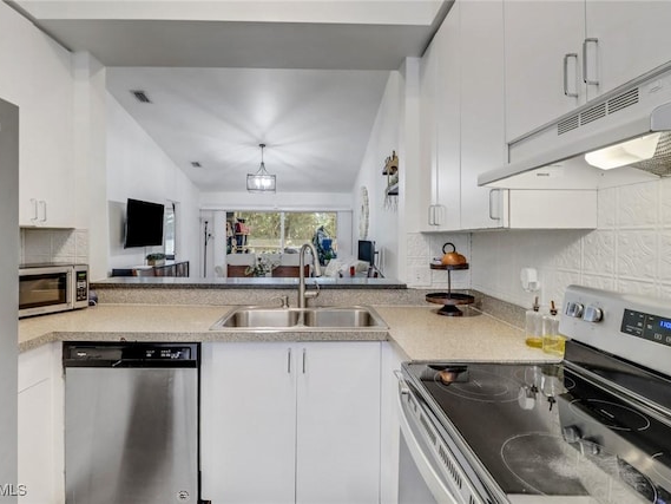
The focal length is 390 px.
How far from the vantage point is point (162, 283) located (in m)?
2.20

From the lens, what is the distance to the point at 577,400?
1011 mm

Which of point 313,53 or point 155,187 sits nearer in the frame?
point 313,53

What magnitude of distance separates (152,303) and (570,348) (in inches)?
79.7

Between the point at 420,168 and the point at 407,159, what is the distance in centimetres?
9

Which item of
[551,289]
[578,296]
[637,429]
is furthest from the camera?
[551,289]

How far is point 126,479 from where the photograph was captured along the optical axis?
5.23 ft

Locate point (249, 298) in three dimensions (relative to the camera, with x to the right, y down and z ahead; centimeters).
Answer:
(-49, 26, 219)

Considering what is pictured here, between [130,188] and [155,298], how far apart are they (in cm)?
288

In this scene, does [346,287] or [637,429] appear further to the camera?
[346,287]

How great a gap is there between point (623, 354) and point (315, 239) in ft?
23.7

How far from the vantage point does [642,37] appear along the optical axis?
76 cm

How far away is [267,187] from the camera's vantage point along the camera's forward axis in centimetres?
549

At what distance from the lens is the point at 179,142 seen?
5.55 meters

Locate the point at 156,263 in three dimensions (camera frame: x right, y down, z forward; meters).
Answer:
(-2.31, 0.15, 4.91)

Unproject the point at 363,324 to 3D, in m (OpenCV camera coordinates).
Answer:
(0.15, 0.40, 2.14)

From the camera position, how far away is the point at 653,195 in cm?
108

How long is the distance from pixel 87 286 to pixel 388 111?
10.2 ft

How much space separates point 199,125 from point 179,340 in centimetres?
414

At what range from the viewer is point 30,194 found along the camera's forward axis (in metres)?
1.84

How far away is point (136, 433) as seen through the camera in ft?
5.19

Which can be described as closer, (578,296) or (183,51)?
(578,296)

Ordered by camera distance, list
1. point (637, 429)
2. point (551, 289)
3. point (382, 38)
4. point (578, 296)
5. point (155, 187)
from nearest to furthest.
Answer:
point (637, 429) → point (578, 296) → point (551, 289) → point (382, 38) → point (155, 187)
